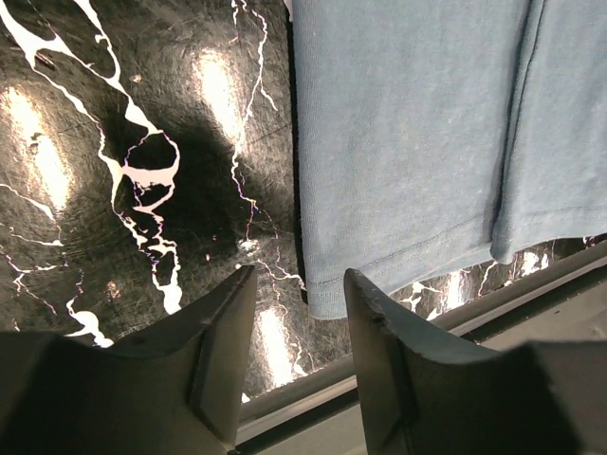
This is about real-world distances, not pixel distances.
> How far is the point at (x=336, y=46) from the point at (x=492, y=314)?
22.1 cm
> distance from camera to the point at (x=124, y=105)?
12.2 cm
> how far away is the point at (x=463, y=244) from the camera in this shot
21.3 cm
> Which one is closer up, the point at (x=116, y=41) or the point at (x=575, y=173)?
the point at (x=116, y=41)
